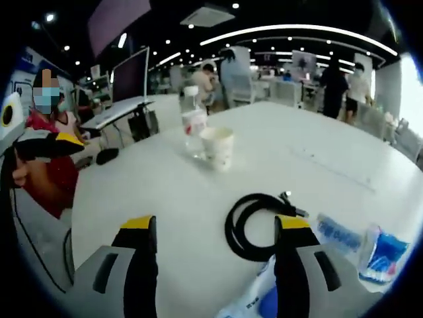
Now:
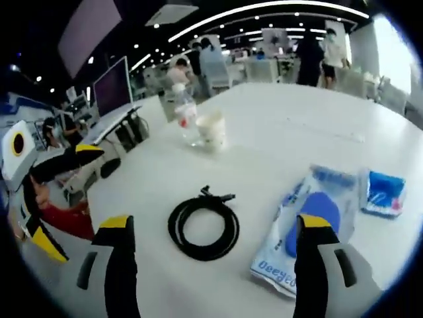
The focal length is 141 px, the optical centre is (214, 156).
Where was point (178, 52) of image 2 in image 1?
[208, 57]
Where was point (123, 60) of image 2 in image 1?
[145, 52]
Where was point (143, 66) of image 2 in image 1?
[171, 63]
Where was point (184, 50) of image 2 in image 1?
[213, 56]
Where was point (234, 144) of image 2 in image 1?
[238, 167]
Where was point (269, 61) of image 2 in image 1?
[294, 85]
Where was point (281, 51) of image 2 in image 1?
[308, 77]
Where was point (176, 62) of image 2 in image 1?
[203, 66]
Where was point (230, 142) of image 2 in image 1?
[235, 162]
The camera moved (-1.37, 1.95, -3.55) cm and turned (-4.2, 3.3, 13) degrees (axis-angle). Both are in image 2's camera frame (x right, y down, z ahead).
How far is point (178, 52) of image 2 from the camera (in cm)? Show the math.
Same point in image 1: (208, 57)
Lens distortion: too large to triangulate
Depth ≈ 403.1 cm
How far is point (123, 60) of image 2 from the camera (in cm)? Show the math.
Same point in image 1: (145, 52)
Lens distortion: too large to triangulate
Depth ≈ 40.0 cm
